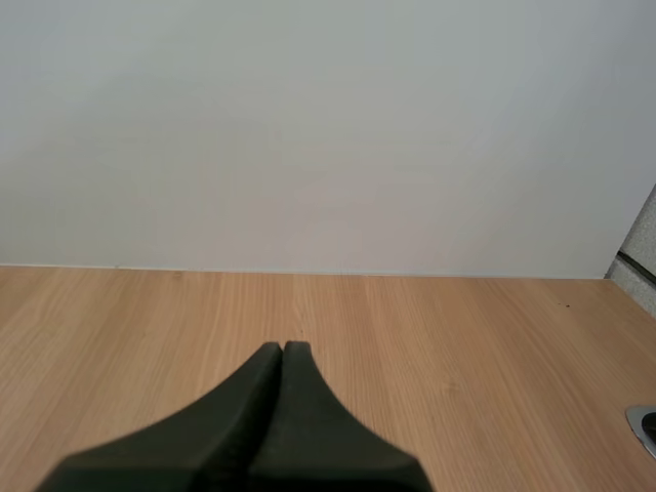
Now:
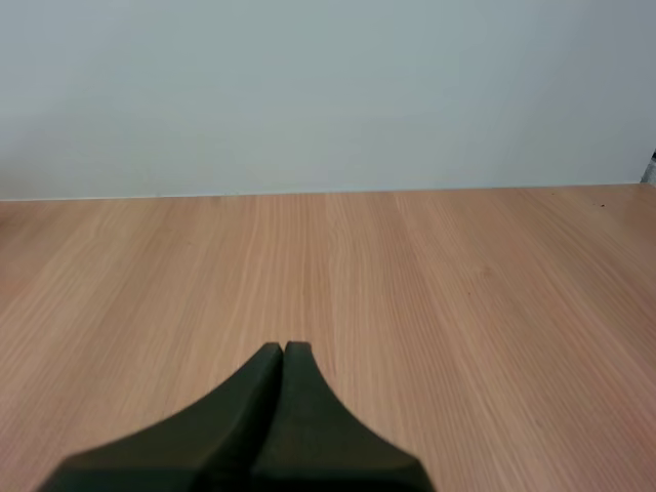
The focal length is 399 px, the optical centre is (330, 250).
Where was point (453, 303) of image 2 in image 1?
[414, 428]
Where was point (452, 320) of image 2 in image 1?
[411, 450]
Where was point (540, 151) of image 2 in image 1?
[510, 244]
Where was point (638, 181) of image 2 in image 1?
[601, 277]
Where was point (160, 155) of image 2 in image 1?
[121, 226]
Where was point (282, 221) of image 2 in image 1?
[246, 308]
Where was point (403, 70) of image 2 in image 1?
[379, 163]
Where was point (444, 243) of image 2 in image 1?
[410, 346]
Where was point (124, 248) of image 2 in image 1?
[72, 335]
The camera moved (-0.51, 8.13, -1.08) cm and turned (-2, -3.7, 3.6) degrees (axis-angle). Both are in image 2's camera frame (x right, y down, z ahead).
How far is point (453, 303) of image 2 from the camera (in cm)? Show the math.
Same point in image 1: (414, 428)
Lens distortion: small
Corrected for the turn = (414, 428) rotated by (2, 3.7, -3.6) degrees = (451, 408)
Shift in y = 408 - 303 = 105 px
Pixels from centre = 408 - 250 = 158 px
Depth = (focal length * move down - pixels from centre * move ahead) / shift = (399 * 8.13 - 158 * (-1.08)) / 105 = (3243.87 - (-170.64)) / 105 = 3414.51 / 105 = 32.5 cm
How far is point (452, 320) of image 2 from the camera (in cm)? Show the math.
Same point in image 1: (411, 450)
Lens distortion: small
Corrected for the turn = (411, 450) rotated by (2, 3.7, -3.6) degrees = (449, 430)
Shift in y = 430 - 320 = 110 px
Pixels from centre = 430 - 250 = 180 px
Depth = (focal length * move down - pixels from centre * move ahead) / shift = (399 * 8.13 - 180 * (-1.08)) / 110 = (3243.87 - (-194.4)) / 110 = 3438.27 / 110 = 31.3 cm
